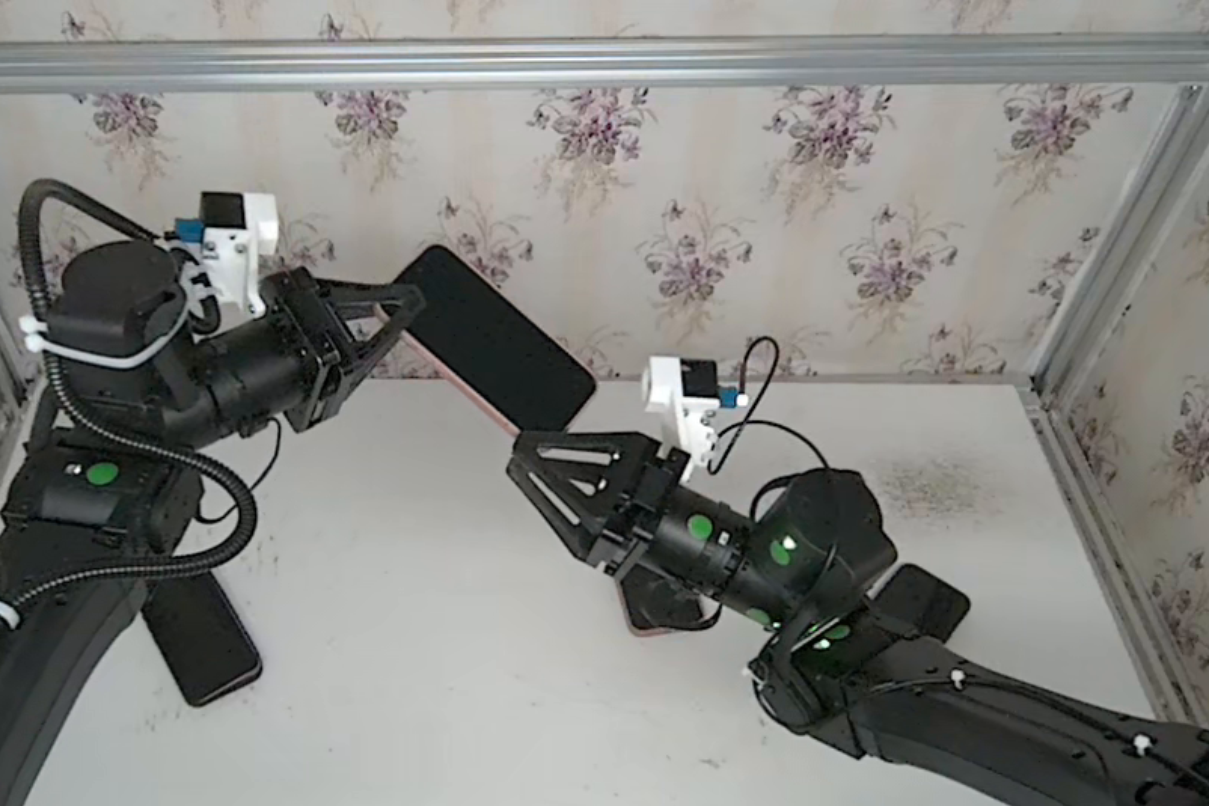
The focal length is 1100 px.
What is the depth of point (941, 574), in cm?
107.8
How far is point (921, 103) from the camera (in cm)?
104.3
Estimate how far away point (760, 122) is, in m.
1.083
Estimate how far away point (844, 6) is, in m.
0.987
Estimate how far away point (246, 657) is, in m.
0.987
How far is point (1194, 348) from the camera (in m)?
1.067
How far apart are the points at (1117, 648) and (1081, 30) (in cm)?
57.1
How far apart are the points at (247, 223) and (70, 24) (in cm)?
49.3
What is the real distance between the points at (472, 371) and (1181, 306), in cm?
79.7
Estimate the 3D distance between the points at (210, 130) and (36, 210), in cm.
57.3
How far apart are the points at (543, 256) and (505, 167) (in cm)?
11.3
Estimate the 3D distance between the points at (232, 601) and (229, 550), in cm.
50.7
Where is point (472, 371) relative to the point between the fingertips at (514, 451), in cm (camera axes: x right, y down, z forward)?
-2.7, -5.0, -0.9
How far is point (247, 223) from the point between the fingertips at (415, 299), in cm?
11.3
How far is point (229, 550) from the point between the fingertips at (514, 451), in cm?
22.0
